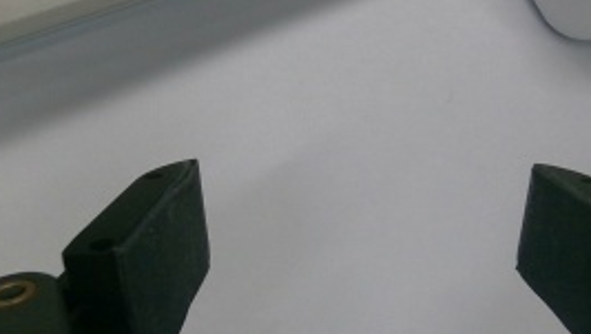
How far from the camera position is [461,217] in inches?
8.94

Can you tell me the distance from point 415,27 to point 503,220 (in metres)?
0.13

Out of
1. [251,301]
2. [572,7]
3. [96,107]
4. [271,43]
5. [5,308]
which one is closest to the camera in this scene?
[5,308]

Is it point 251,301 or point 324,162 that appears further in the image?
point 324,162

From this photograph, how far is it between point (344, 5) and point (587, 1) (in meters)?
0.15

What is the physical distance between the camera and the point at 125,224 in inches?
3.19

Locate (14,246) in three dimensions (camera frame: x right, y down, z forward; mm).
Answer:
(-103, 30, 183)

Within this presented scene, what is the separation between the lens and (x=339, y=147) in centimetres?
23.4

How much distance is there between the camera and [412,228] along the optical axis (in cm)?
21.9

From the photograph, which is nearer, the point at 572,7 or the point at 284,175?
the point at 284,175

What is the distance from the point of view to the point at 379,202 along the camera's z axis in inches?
8.76

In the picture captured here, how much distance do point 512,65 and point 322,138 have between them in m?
0.14

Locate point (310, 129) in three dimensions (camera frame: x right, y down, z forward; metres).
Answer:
(0.008, -0.018, 0.236)

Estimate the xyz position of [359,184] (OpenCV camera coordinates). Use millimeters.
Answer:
(31, 9, 225)

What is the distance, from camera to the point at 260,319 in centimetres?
18.5

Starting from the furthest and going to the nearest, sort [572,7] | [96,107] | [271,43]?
[572,7] → [271,43] → [96,107]

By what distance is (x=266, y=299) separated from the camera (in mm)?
190

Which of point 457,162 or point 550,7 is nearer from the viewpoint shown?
point 457,162

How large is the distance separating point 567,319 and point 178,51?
20.9 centimetres

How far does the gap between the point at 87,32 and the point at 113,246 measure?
19.4 cm

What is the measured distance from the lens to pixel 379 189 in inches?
8.91

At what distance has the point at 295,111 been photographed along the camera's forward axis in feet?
0.79

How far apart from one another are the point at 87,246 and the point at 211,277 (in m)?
0.12
